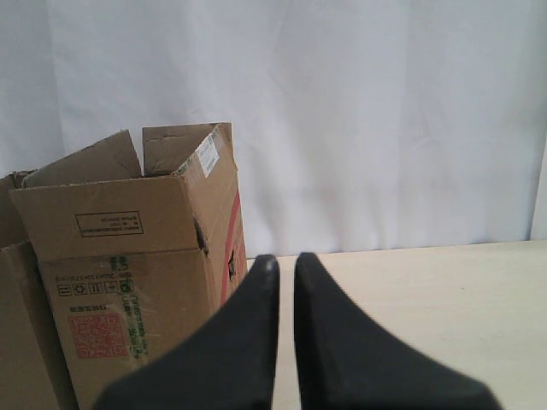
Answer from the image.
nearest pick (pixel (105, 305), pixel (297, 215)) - Pixel (105, 305)
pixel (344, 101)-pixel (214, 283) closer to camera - Pixel (214, 283)
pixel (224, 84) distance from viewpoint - 63.8 cm
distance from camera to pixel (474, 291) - 54.3 cm
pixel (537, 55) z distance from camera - 58.0 cm
